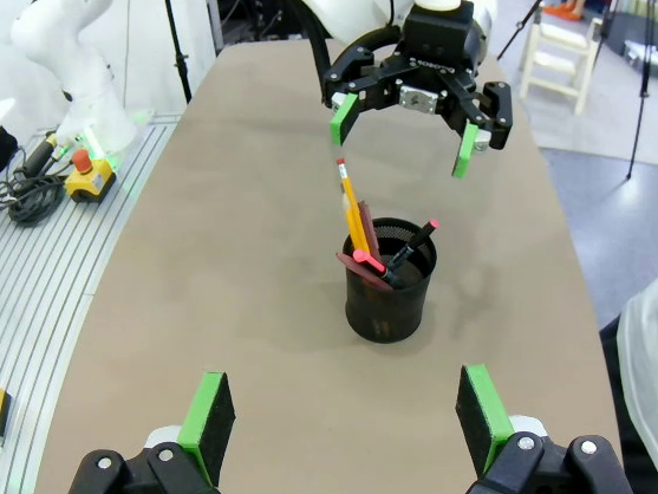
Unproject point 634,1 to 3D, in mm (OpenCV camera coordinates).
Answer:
(2605, -2141, 2564)

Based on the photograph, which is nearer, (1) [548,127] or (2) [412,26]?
(2) [412,26]

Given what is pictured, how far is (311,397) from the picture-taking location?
0.394 m

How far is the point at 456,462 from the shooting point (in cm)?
34.3

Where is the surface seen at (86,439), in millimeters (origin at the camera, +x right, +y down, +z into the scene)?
(-253, 197, 364)

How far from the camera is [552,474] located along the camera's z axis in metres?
0.089

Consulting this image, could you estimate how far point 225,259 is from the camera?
50.8cm

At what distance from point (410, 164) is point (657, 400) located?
0.487 m

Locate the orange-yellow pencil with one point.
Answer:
(349, 206)

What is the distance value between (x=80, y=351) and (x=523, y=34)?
3913 mm

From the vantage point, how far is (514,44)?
10.096ft

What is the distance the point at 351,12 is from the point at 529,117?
2325 millimetres

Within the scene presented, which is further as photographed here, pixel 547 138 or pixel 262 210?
pixel 547 138

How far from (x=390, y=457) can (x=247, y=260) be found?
0.277 metres

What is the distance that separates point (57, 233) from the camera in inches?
29.11

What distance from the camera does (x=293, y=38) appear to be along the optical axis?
112.63 inches

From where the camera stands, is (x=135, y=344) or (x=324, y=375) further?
(x=135, y=344)

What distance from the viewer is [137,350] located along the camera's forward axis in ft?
1.416
